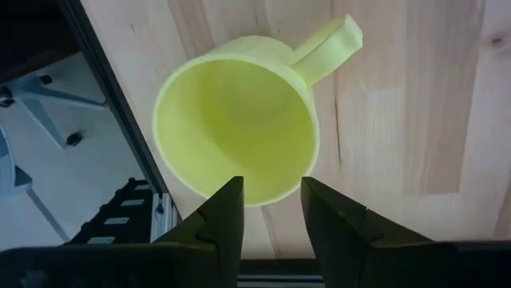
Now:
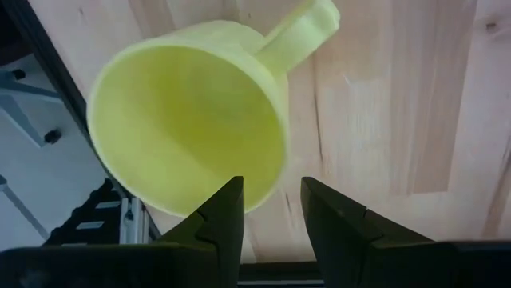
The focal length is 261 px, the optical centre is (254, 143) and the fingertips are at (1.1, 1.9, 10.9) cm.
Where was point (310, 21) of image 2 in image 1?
[339, 40]
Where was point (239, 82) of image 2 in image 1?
[278, 90]
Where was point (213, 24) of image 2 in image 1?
[249, 38]
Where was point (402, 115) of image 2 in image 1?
[416, 121]
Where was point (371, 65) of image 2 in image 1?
[387, 75]
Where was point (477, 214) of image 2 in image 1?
[488, 215]
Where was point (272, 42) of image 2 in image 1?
[306, 57]
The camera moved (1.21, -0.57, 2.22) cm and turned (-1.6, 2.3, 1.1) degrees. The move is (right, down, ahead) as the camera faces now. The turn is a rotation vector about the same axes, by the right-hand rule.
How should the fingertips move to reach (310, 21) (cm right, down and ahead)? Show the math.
In image 1: (339, 40)
Lens distortion: small
Corrected for the turn = (339, 40) rotated by (1.6, -2.3, -1.1) degrees = (326, 31)
Disparity in x = 326 − 310 = 16 px
Pixels from centre = 326 − 254 = 72 px
Depth = (focal length × move right − pixels from centre × move ahead) / disparity = (261 × 1.21 − 72 × 2.22) / 16 = (315.81 − 159.84) / 16 = 155.97 / 16 = 9.7 cm
Right of the camera = (x − centre x) × depth / focal length = (310 − 254) × 9.7 / 261 = 2.1 cm
Down from the camera = (y − centre y) × depth / focal length = (21 − 143) × 9.7 / 261 = -4.5 cm
Offset = (right, down, depth) − fingertips = (2.1, -4.5, 9.7) − (1.1, 1.9, 10.9) = (1.0, -6.4, -1.2) cm
If I closed now, would that point be between the fingertips? no
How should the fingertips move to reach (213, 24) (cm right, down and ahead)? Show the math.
In image 1: (249, 38)
Lens distortion: small
Corrected for the turn = (249, 38) rotated by (1.6, -2.3, -1.1) degrees = (236, 29)
Disparity in x = 236 − 213 = 23 px
Pixels from centre = 236 − 254 = -18 px
Depth = (focal length × move right − pixels from centre × move ahead) / disparity = (261 × 1.21 − (-18) × 2.22) / 23 = (315.81 − (-39.96)) / 23 = 355.77 / 23 = 15.5 cm
Right of the camera = (x − centre x) × depth / focal length = (213 − 254) × 15.5 / 261 = -2.4 cm
Down from the camera = (y − centre y) × depth / focal length = (24 − 143) × 15.5 / 261 = -7.1 cm
Offset = (right, down, depth) − fingertips = (-2.4, -7.1, 15.5) − (1.1, 1.9, 10.9) = (-3.5, -9.0, 4.6) cm
If I closed now, would that point be between the fingertips? no
